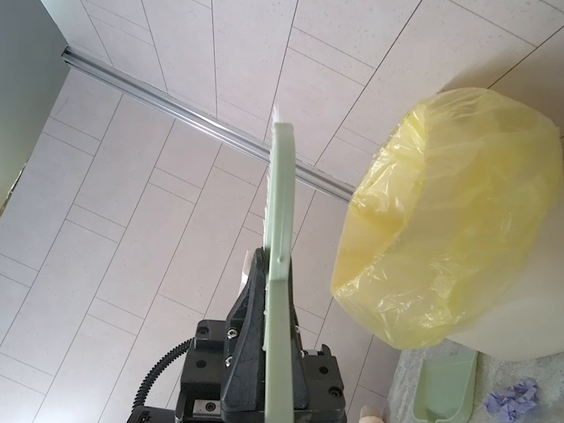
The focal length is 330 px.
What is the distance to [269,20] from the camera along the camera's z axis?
1.644 ft

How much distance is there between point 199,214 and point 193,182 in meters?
0.08

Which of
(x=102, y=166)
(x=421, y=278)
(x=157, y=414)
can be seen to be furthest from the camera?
(x=102, y=166)

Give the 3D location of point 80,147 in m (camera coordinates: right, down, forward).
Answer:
(-0.485, -0.140, 0.803)

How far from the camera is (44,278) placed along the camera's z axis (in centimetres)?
71.8

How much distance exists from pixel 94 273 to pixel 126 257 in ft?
0.25

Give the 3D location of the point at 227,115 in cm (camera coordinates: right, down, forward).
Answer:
(-13.0, -20.0, 79.8)

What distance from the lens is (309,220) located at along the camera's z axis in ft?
2.75

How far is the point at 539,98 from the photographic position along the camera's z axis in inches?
17.35

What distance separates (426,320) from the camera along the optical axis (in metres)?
0.35

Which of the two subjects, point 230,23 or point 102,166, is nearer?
point 230,23

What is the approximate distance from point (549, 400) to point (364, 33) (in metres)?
0.48

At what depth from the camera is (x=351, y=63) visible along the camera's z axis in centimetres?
51.1

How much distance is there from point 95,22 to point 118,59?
0.314ft

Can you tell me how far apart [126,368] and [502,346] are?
707 mm

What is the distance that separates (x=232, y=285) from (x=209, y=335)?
0.55 m

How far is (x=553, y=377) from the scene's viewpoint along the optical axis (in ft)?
1.29

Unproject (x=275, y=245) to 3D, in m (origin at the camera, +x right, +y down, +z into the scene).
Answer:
(-0.003, 0.012, 0.116)

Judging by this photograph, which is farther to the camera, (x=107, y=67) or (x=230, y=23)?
(x=107, y=67)

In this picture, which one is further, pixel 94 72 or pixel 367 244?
pixel 94 72

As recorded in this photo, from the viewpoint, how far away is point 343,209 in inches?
33.66

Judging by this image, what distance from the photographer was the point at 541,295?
337 mm

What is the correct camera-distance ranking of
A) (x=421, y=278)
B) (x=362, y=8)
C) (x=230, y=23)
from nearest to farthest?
(x=421, y=278), (x=362, y=8), (x=230, y=23)
